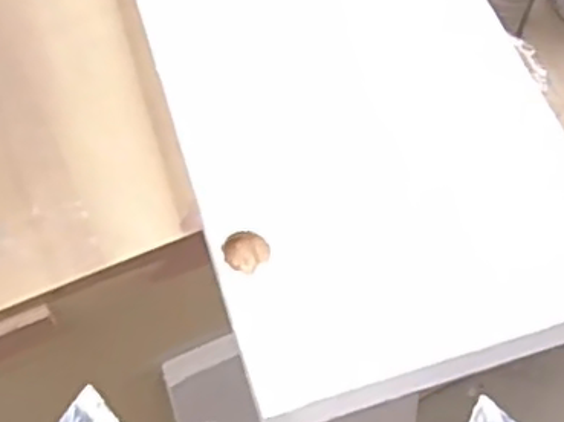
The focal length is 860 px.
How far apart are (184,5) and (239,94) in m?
0.101

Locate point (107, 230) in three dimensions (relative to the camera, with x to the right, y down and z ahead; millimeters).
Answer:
(-125, 13, 622)

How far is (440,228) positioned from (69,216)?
0.272 m

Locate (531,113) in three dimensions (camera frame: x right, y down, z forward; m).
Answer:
(0.199, -0.078, 0.672)

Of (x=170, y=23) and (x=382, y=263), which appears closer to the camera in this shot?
(x=382, y=263)

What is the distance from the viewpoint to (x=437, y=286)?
2.015 ft

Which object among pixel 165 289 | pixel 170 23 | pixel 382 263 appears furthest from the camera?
pixel 165 289

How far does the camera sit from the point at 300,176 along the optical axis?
0.654m

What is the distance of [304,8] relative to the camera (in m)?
0.732

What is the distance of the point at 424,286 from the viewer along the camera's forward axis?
613 mm

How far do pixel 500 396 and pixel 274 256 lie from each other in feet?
3.096

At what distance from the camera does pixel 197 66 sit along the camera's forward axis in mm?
685

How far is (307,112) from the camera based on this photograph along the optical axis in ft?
2.236

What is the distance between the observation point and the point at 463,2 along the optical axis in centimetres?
72.4

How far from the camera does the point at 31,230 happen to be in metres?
0.624

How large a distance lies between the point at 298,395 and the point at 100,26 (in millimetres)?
347

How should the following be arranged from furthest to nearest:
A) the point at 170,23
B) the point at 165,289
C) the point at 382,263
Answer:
1. the point at 165,289
2. the point at 170,23
3. the point at 382,263

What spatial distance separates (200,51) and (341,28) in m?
0.123

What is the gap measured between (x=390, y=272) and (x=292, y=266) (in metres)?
0.070

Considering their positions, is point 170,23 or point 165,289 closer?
point 170,23

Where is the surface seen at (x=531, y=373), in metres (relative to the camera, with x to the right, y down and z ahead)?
(0.413, 0.267, 1.432)

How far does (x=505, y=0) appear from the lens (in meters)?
1.248
